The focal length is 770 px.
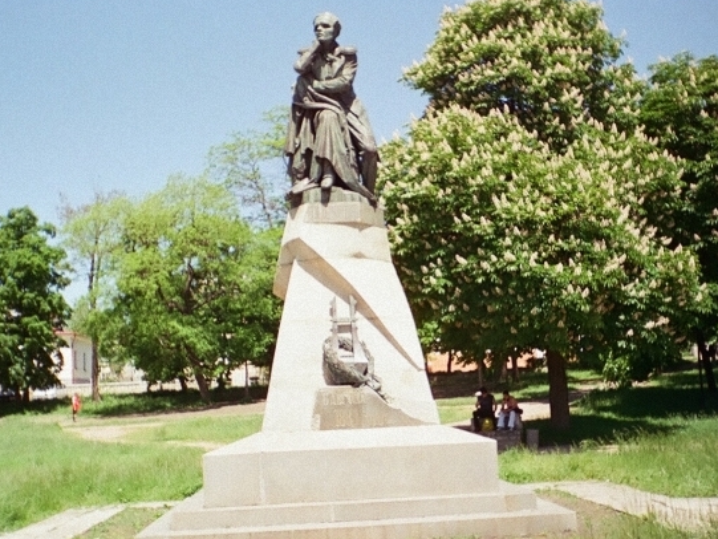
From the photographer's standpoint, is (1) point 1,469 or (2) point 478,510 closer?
(2) point 478,510

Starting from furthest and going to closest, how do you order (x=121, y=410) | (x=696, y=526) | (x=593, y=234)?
(x=121, y=410), (x=593, y=234), (x=696, y=526)

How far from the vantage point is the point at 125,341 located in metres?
42.0

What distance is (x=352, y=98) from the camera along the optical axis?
11.8m

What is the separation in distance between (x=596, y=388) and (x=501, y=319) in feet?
63.6

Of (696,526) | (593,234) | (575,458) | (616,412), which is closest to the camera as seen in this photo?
(696,526)

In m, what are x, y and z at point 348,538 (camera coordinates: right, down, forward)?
(-0.11, 2.85, 8.06)

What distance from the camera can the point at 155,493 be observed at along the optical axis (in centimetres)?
1249

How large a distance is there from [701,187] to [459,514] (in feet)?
49.6

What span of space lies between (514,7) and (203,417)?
22316mm

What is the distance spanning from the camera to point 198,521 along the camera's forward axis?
824cm

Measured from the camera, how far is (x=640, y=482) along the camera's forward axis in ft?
36.9

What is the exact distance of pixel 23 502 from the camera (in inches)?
455

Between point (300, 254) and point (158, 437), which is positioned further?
point (158, 437)

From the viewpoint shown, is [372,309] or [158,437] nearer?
[372,309]

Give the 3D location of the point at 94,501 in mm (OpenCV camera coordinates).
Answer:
(-4287, 3762, 12433)

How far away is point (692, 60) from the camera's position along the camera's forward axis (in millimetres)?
22786

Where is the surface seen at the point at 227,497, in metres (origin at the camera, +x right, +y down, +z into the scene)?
(-1.45, 2.52, 8.45)

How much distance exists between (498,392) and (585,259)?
25034 mm

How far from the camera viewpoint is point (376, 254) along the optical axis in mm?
11115

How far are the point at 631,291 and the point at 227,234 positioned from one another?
27857mm

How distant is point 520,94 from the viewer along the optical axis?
19.4 metres

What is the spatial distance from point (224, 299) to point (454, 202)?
26.3 m
